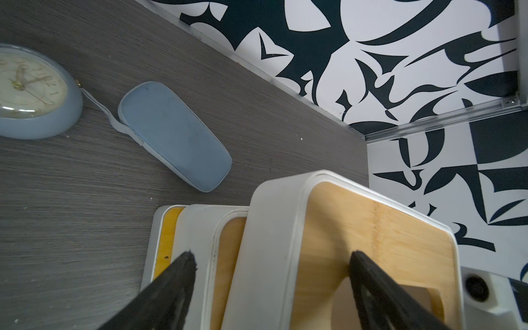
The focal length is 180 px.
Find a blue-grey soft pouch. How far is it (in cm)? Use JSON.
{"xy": [169, 131], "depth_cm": 26.8}
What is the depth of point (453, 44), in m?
0.393
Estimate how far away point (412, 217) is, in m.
0.132
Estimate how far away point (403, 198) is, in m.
0.689
